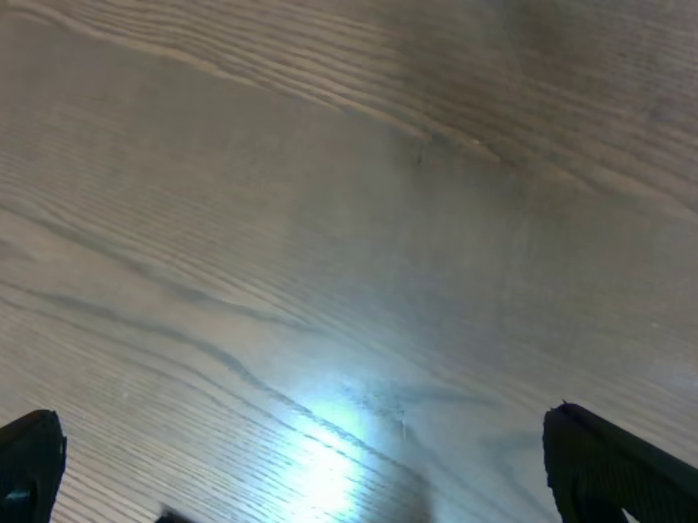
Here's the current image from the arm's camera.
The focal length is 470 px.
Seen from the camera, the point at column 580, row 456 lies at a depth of 8.4 cm.
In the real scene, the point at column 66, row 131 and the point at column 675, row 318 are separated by 55.7 cm, point to point.
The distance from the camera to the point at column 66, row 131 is 44.5 cm.
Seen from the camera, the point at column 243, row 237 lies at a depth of 41.6 cm.
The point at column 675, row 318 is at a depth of 37.0 cm.
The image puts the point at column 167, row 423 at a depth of 41.6 cm.
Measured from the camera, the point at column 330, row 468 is 39.6 cm away.
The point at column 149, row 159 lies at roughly 43.2 cm from the camera.
